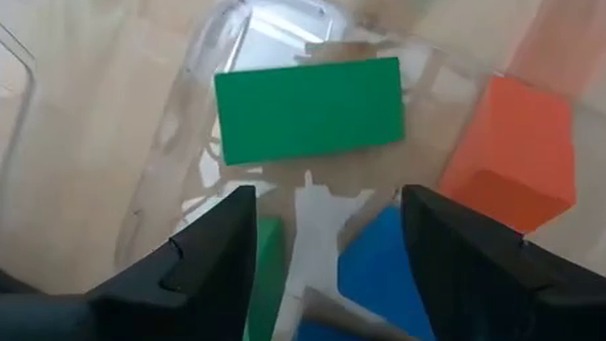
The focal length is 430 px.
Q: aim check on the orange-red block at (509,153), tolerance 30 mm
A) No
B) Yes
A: A
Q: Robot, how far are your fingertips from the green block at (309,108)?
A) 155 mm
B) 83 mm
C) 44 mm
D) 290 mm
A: C
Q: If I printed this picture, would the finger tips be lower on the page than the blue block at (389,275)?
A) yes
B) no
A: B
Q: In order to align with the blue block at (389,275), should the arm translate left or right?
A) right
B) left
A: A
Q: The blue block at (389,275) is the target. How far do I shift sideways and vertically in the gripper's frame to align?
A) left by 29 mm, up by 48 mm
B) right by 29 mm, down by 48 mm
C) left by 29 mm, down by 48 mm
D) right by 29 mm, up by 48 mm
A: B
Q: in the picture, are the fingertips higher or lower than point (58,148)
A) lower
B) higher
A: A
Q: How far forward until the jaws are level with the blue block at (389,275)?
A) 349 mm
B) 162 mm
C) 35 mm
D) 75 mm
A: C
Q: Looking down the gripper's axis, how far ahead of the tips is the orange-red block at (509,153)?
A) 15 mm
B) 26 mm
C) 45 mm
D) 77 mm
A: B
